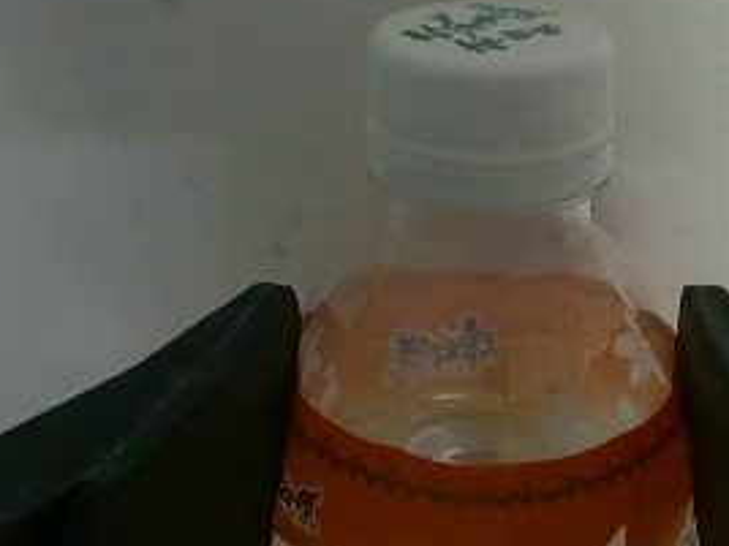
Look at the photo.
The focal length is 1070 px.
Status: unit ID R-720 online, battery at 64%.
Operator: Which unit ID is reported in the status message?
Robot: The reported unit ID is R-720.
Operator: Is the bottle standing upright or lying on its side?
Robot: Standing upright
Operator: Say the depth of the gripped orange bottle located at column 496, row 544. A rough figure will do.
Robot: 122 millimetres.
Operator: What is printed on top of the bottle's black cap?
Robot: The cap is white, with green writing on it.
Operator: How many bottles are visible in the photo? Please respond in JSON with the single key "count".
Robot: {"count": 1}
